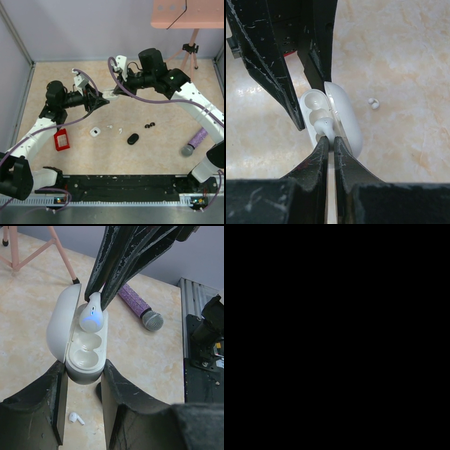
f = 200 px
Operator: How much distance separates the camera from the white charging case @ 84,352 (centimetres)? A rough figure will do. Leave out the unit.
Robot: 12
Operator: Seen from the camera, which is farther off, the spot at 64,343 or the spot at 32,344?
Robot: spot at 32,344
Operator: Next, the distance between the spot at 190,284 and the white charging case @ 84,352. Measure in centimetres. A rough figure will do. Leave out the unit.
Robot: 78
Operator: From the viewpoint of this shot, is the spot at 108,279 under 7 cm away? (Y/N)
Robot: N
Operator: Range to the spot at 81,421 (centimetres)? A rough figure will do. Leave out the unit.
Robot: 37
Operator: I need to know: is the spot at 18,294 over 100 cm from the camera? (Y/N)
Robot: N
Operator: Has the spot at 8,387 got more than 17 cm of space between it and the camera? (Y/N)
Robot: Y
